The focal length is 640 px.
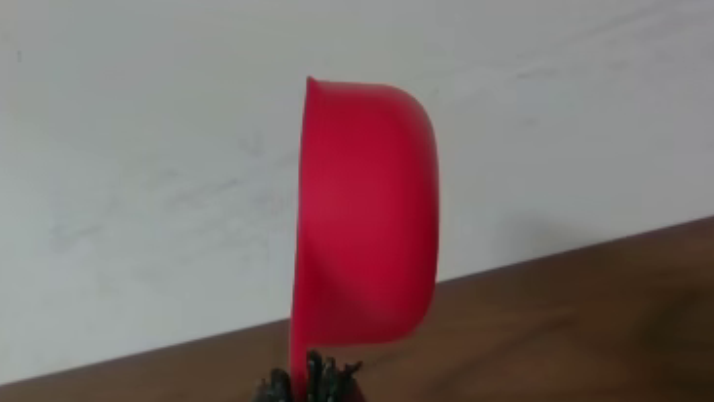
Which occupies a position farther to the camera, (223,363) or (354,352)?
(223,363)

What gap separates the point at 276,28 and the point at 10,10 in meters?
0.189

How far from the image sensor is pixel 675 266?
1.422 feet

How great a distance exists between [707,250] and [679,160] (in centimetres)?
6.1

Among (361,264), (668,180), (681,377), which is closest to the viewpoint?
(361,264)

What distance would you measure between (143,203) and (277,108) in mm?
147

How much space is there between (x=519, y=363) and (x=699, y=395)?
0.327 feet

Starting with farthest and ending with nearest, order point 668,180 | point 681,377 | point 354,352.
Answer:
point 354,352 > point 668,180 > point 681,377

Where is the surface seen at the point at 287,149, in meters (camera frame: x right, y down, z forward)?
(-0.051, -0.038, 0.460)

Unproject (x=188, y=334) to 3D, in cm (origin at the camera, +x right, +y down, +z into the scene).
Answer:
(-15.9, 12.5, 57.8)

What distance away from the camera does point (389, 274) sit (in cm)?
9.7

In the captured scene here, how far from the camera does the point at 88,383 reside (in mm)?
596

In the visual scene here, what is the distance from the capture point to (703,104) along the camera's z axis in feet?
1.364

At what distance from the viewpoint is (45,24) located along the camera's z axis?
42.3cm

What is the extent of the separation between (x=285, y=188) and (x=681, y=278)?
0.273 m

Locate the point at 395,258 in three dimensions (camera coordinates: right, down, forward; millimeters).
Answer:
(5, 9, 97)

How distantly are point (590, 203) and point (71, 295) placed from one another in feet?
1.484

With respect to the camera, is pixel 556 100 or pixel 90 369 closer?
pixel 556 100

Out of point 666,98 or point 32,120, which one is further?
point 32,120

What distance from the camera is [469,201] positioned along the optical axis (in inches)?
18.50

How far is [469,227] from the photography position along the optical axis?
482mm

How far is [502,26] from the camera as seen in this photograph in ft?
1.312

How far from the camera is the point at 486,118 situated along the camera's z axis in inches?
17.07
